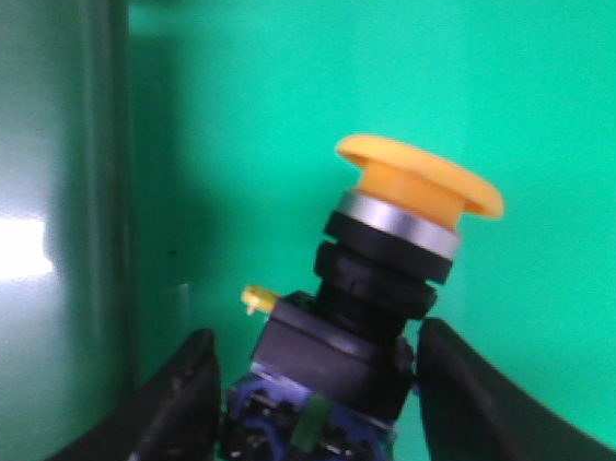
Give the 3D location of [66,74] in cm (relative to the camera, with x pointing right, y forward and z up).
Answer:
(-5.0, 11.2, 3.2)

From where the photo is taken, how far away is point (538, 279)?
0.19 m

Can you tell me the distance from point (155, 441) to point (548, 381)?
160mm

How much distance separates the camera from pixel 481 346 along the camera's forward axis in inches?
7.31

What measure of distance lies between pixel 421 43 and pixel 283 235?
0.08 metres

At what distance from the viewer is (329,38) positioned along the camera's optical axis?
18.3 centimetres

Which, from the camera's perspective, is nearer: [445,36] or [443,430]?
[443,430]

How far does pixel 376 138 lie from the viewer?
4.40 inches

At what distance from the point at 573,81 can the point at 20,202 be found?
18.5 cm

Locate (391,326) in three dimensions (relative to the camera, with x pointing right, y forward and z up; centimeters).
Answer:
(1.7, 10.8, -1.9)

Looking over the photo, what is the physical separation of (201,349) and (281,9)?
4.89 inches

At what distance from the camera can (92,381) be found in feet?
0.37

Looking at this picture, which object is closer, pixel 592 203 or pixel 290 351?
pixel 290 351

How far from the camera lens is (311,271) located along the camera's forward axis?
177mm

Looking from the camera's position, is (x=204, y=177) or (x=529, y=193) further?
(x=529, y=193)

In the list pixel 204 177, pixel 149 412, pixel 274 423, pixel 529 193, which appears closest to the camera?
pixel 149 412

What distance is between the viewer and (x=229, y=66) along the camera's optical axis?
0.572 ft

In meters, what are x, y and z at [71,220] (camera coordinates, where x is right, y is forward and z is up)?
(-0.049, 0.113, 0.002)

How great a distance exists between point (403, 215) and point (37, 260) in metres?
0.07

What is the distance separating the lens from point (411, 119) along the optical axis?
0.19 meters

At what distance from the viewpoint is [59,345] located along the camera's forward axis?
4.41 inches

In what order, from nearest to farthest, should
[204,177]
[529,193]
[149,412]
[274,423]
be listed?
[149,412] < [274,423] < [204,177] < [529,193]

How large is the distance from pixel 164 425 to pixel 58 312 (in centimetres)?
4.6
